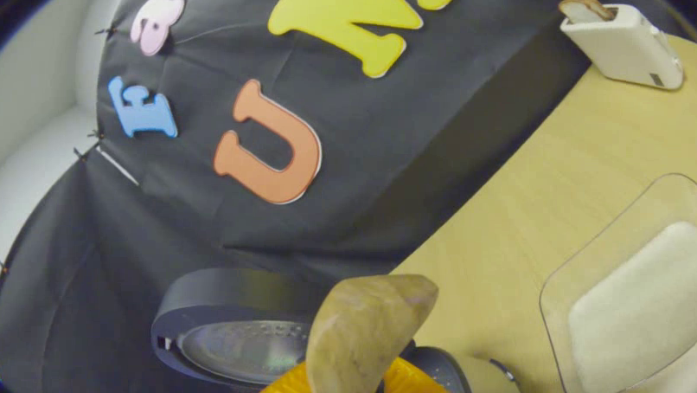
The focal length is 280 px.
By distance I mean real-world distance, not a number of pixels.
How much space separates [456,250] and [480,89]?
1.353 feet

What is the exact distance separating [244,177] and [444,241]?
586 millimetres

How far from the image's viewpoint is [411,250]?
799 mm

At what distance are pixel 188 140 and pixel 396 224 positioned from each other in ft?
2.288

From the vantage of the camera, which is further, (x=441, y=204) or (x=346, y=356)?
(x=441, y=204)

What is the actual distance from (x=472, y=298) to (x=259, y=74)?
72.5cm

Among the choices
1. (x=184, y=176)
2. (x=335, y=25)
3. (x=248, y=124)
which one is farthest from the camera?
(x=184, y=176)

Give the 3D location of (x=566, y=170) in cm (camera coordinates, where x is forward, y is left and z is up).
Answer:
(41.1, -41.4, 7.0)

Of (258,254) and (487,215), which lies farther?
(258,254)

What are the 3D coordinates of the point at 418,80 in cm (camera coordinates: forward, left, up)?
(52.4, -14.2, 27.9)

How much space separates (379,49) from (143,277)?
0.988m

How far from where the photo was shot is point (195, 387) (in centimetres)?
66.7

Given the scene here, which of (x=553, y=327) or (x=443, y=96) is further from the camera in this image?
(x=443, y=96)

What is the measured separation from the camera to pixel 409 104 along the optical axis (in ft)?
1.833

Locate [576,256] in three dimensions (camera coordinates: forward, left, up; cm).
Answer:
(29.5, -33.2, -8.7)

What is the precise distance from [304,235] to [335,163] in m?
0.270

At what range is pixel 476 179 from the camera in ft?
2.080

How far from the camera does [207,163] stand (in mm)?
782

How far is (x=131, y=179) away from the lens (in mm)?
889

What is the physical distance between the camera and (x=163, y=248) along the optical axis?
831 millimetres

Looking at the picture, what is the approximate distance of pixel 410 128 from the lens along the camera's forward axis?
0.587 meters

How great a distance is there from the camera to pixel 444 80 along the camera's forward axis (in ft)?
1.667

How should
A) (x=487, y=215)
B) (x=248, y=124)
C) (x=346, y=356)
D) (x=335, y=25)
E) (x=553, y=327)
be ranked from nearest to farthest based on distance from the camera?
(x=346, y=356) → (x=553, y=327) → (x=335, y=25) → (x=487, y=215) → (x=248, y=124)
